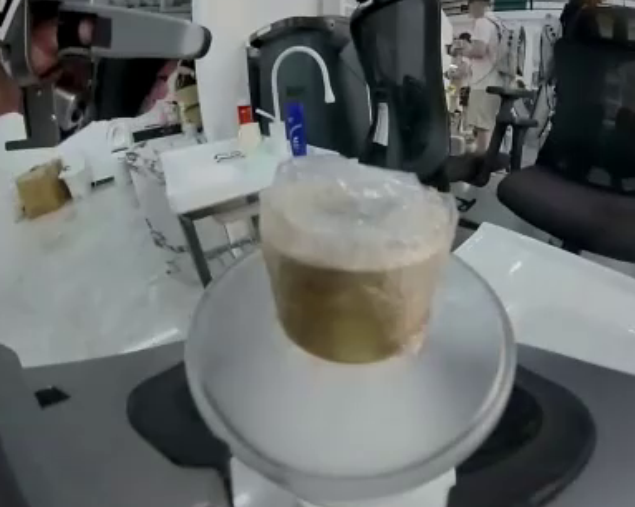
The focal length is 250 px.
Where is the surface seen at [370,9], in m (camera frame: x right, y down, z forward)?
(0.154, -0.813, 0.587)

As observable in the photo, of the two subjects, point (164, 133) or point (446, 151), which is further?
point (164, 133)

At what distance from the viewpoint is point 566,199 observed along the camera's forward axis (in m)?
0.460

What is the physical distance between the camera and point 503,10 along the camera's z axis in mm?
2772

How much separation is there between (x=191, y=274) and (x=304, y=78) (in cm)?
139.0

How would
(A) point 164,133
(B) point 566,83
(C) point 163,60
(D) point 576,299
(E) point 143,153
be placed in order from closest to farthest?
(C) point 163,60, (D) point 576,299, (B) point 566,83, (E) point 143,153, (A) point 164,133

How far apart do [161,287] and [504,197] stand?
1.859 m

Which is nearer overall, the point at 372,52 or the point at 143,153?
the point at 372,52

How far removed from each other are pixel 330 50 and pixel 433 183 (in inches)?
29.28

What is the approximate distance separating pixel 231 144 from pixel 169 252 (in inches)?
34.12

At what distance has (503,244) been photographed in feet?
1.016

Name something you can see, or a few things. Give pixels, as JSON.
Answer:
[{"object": "bottle", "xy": [353, 269]}]

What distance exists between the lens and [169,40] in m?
0.118

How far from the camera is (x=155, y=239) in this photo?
1475 mm

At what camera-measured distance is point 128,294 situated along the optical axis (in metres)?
1.492

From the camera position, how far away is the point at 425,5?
428 millimetres

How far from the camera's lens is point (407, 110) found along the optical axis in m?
0.739

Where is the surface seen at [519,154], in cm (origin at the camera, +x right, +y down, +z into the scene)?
(70.1, -32.5, 65.7)
